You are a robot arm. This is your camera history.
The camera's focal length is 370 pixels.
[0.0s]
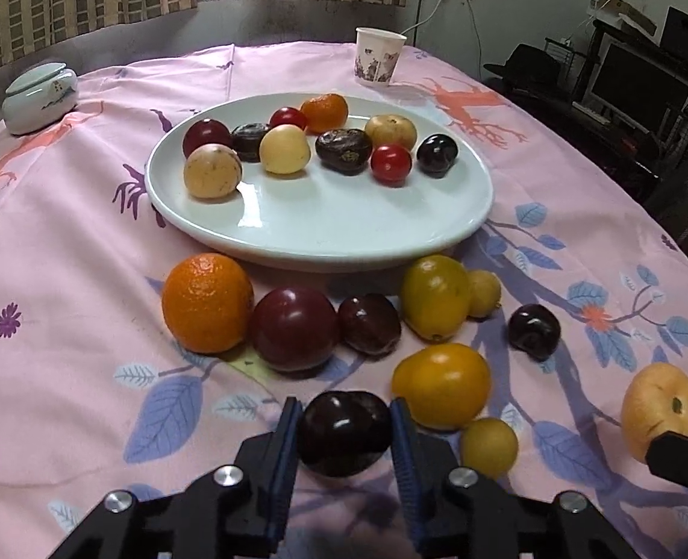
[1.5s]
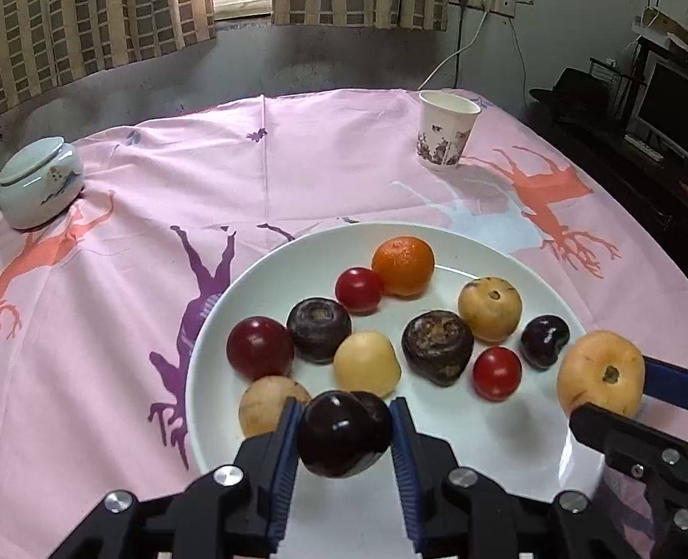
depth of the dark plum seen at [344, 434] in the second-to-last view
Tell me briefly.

Roughly 0.101 metres.

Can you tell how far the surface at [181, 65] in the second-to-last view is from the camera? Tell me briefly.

The camera is 0.516 metres from the surface at [181, 65] in the second-to-last view.

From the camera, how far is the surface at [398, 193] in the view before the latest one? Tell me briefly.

0.274 metres or so.

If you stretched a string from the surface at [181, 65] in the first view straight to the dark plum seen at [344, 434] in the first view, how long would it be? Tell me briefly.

Roughly 0.650 metres in a straight line.

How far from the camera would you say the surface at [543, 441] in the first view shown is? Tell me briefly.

That's 0.151 metres.

